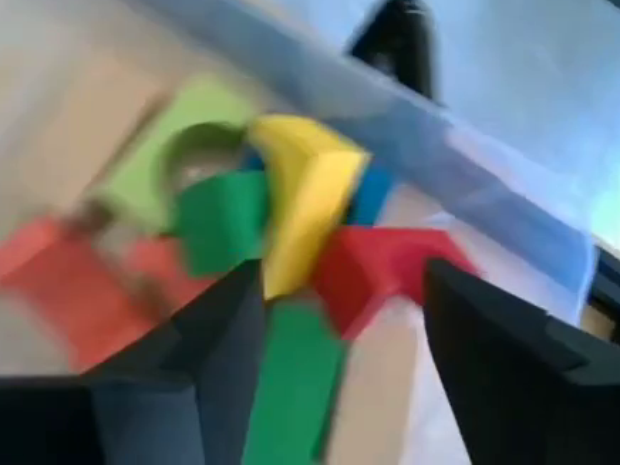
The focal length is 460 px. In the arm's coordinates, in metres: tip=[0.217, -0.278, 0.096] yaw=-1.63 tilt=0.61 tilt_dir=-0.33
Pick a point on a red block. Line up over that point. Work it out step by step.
Red block: at (370, 268)
Where the gripper would land: (292, 293)
Offset right in the image ≈ 0.024 m
Offset up in the image ≈ 0.008 m
Image right, in the arm's axes = (cos(yaw), sin(yaw)) = (cos(-1.63), sin(-1.63)) = (-0.059, -0.998)
Image up, in the arm's axes = (-sin(yaw), cos(yaw)) = (0.998, -0.059)
Move = offset right * image right + offset up * image up = 0.024 * (-0.059, -0.998) + 0.008 * (0.998, -0.059) = (0.007, -0.024) m
New position = tip + move = (0.217, -0.278) + (0.007, -0.024) = (0.224, -0.302) m
Length of the move = sqrt(0.007^2 + (-0.024)^2) = 0.025 m
Lined up already (within 0.02 m)? 0.025 >= 0.02, so no
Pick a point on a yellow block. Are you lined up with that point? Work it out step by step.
Yellow block: at (316, 161)
Where the gripper would land: (292, 293)
Offset right in the image ≈ 0.003 m
Offset up in the image ≈ 0.042 m
Image right, in the arm's axes = (cos(yaw), sin(yaw)) = (cos(-1.63), sin(-1.63)) = (-0.059, -0.998)
Image up, in the arm's axes = (-sin(yaw), cos(yaw)) = (0.998, -0.059)
Move = offset right * image right + offset up * image up = 0.003 * (-0.059, -0.998) + 0.042 * (0.998, -0.059) = (0.042, -0.005) m
New position = tip + move = (0.217, -0.278) + (0.042, -0.005) = (0.259, -0.283) m
Length of the move = sqrt(0.042^2 + (-0.005)^2) = 0.042 m
Lined up (within 0.02 m)? 0.042 >= 0.02, so no
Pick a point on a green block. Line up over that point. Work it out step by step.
Green block: at (221, 206)
Where the gripper would land: (292, 293)
Offset right in the image ≈ -0.028 m
Offset up in the image ≈ 0.027 m
Image right, in the arm's axes = (cos(yaw), sin(yaw)) = (cos(-1.63), sin(-1.63)) = (-0.059, -0.998)
Image up, in the arm's axes = (-sin(yaw), cos(yaw)) = (0.998, -0.059)
Move = offset right * image right + offset up * image up = -0.028 * (-0.059, -0.998) + 0.027 * (0.998, -0.059) = (0.029, 0.026) m
New position = tip + move = (0.217, -0.278) + (0.029, 0.026) = (0.246, -0.252) m
Length of the move = sqrt(0.029^2 + 0.026^2) = 0.039 m
Lined up already (within 0.02 m)? 0.039 >= 0.02, so no
